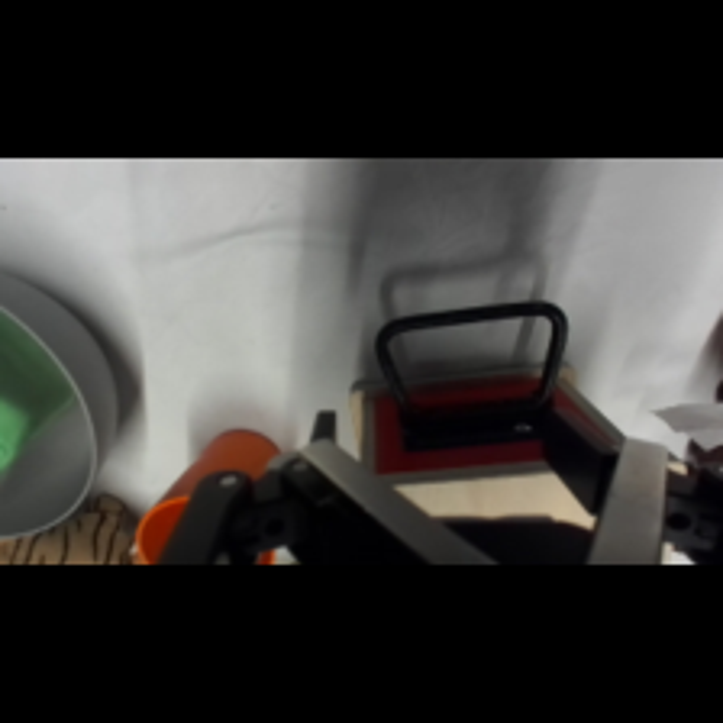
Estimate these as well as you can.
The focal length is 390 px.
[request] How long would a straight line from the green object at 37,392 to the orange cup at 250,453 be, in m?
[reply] Around 0.129 meters
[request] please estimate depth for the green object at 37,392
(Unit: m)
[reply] Around 0.232 meters
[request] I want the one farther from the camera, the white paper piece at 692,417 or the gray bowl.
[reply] The gray bowl
